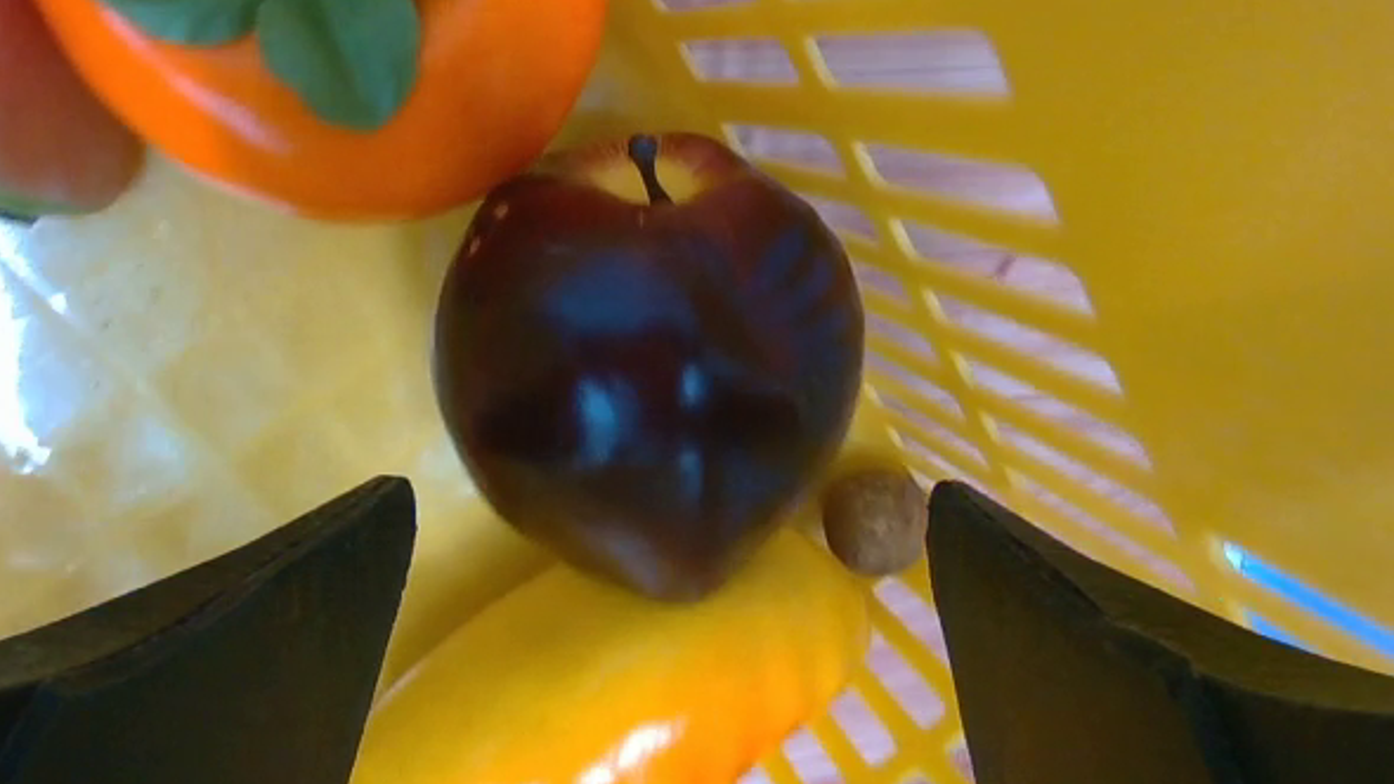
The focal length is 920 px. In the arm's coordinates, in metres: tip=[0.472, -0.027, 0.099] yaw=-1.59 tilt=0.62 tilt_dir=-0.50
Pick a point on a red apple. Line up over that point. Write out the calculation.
Red apple: at (648, 341)
Where the gripper would land: (666, 504)
Gap right in the picture ≈ -0.004 m
Gap up in the picture ≈ 0.028 m
Picture right, in the arm's axes = (cos(yaw), sin(yaw)) = (cos(-1.59), sin(-1.59)) = (-0.019, -1.000)
Picture up, in the arm's axes = (-sin(yaw), cos(yaw)) = (1.000, -0.019)
Move = gap right × picture right + gap up × picture up = -0.004 × (-0.019, -1.000) + 0.028 × (1.000, -0.019) = (0.028, 0.003) m
New position = tip + move = (0.472, -0.027) + (0.028, 0.003) = (0.500, -0.024) m
Length of the move = √(0.028² + 0.003²) = 0.028 m
Already lined up (within 0.02 m)? 0.028 ≥ 0.02, so no
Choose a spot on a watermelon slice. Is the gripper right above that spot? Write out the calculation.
Watermelon slice: at (43, 152)
Where the gripper would land: (666, 504)
Gap right in the picture ≈ -0.089 m
Gap up in the picture ≈ 0.054 m
Picture right, in the arm's axes = (cos(yaw), sin(yaw)) = (cos(-1.59), sin(-1.59)) = (-0.019, -1.000)
Picture up, in the arm's axes = (-sin(yaw), cos(yaw)) = (1.000, -0.019)
Move = gap right × picture right + gap up × picture up = -0.089 × (-0.019, -1.000) + 0.054 × (1.000, -0.019) = (0.056, 0.088) m
New position = tip + move = (0.472, -0.027) + (0.056, 0.088) = (0.528, 0.061) m
Length of the move = √(0.056² + 0.088²) = 0.104 m
Lined up (within 0.02 m)? 0.104 ≥ 0.02, so no
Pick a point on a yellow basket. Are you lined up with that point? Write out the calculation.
Yellow basket: at (1116, 93)
Where the gripper would land: (666, 504)
Gap right in the picture ≈ 0.032 m
Gap up in the picture ≈ 0.065 m
Picture right, in the arm's axes = (cos(yaw), sin(yaw)) = (cos(-1.59), sin(-1.59)) = (-0.019, -1.000)
Picture up, in the arm's axes = (-sin(yaw), cos(yaw)) = (1.000, -0.019)
Move = gap right × picture right + gap up × picture up = 0.032 × (-0.019, -1.000) + 0.065 × (1.000, -0.019) = (0.064, -0.033) m
New position = tip + move = (0.472, -0.027) + (0.064, -0.033) = (0.536, -0.060) m
Length of the move = √(0.064² + (-0.033)²) = 0.072 m
Lined up (within 0.02 m)? 0.072 ≥ 0.02, so no
